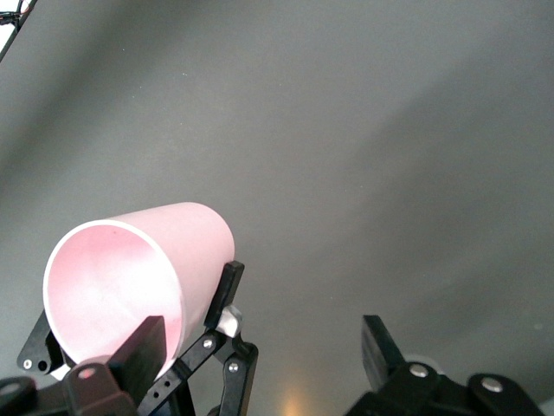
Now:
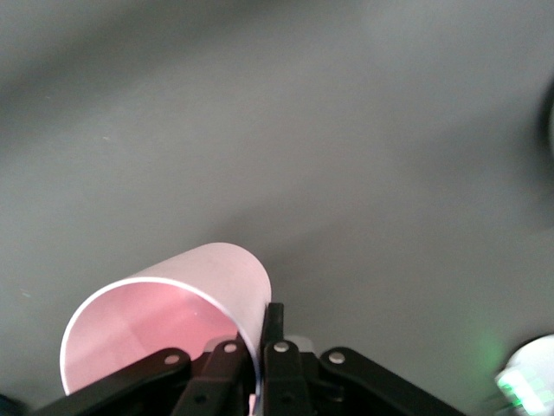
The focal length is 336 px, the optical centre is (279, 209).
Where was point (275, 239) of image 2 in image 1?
[378, 132]
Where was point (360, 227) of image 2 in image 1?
[473, 89]
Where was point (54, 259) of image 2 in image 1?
hidden
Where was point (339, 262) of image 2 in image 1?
[457, 139]
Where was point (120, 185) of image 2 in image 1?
[206, 119]
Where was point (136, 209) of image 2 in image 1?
[226, 141]
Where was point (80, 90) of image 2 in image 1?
[150, 29]
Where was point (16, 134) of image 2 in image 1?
[102, 98]
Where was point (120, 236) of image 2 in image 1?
[216, 175]
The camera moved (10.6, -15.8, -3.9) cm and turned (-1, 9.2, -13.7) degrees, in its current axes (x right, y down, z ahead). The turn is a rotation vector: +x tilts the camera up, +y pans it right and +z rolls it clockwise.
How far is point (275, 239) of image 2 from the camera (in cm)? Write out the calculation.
Match in image 1: (378, 132)
Lens distortion: small
Without the rotation = (378, 132) rotated by (1, -9.2, 13.7) degrees = (338, 147)
Disparity in y = 147 - 239 = -92 px
Pixels from centre = 147 - 209 = -62 px
Depth = (focal length * move down - pixels from centre * move ahead) / disparity = (336 * (-15.8) - (-62) * (-3.9)) / (-92) = (-5308.8 - 241.8) / (-92) = -5550.6 / (-92) = 60.3 cm
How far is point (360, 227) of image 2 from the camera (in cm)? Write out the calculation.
Match in image 1: (473, 89)
Lens distortion: small
Without the rotation = (473, 89) rotated by (1, -9.2, 13.7) degrees = (429, 132)
Disparity in y = 132 - 227 = -95 px
Pixels from centre = 132 - 209 = -77 px
Depth = (focal length * move down - pixels from centre * move ahead) / disparity = (336 * (-15.8) - (-77) * (-3.9)) / (-95) = (-5308.8 - 300.3) / (-95) = -5609.1 / (-95) = 59.0 cm
